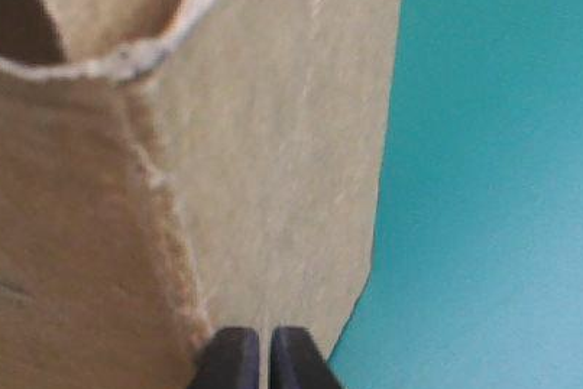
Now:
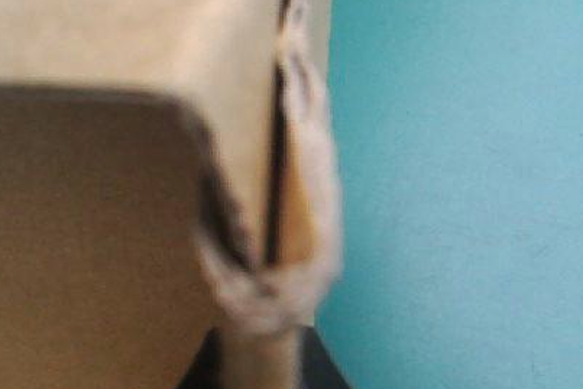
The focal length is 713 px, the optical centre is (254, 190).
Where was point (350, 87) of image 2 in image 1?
[466, 242]
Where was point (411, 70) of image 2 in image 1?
[545, 248]
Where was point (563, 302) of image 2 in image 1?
out of view
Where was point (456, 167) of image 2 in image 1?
[572, 379]
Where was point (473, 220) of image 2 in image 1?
out of view
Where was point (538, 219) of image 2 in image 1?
out of view
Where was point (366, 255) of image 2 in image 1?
out of view
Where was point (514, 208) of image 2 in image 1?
out of view
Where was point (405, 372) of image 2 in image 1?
out of view
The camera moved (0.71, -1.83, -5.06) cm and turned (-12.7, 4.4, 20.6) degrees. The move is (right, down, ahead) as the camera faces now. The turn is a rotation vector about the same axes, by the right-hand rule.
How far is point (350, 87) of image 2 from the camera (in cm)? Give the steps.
Match in image 1: (466, 242)
Lens distortion: small
Corrected for the turn = (466, 242) rotated by (12.7, -4.4, -20.6) degrees = (389, 18)
Parallax in y = 18 - 87 = -69 px
Pixels from centre = 18 - 190 = -172 px
Depth = (focal length * move down - pixels from centre * move ahead) / parallax = (713 * (-1.83) - (-172) * (-5.06)) / (-69) = (-1304.79 - 870.32) / (-69) = -2175.11 / (-69) = 31.5 cm
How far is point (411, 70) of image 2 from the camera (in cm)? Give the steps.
Match in image 1: (545, 248)
Lens distortion: small
Corrected for the turn = (545, 248) rotated by (12.7, -4.4, -20.6) degrees = (463, -3)
Parallax in y = -3 - 70 = -73 px
Pixels from centre = -3 - 190 = -193 px
Depth = (focal length * move down - pixels from centre * move ahead) / parallax = (713 * (-1.83) - (-193) * (-5.06)) / (-73) = (-1304.79 - 976.58) / (-73) = -2281.37 / (-73) = 31.3 cm
